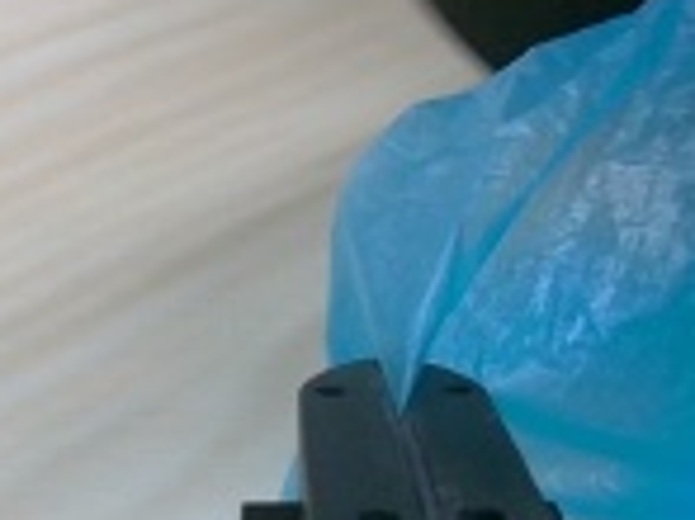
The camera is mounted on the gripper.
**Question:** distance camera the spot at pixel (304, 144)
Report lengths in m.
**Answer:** 0.249

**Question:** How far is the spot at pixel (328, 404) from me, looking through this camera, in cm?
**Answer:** 11.1

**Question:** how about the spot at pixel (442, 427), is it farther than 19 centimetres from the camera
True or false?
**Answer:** False.

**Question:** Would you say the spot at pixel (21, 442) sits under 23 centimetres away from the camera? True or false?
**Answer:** True.

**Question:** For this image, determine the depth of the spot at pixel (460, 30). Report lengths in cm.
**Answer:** 28.0

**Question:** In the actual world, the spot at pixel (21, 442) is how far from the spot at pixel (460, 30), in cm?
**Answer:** 16.2

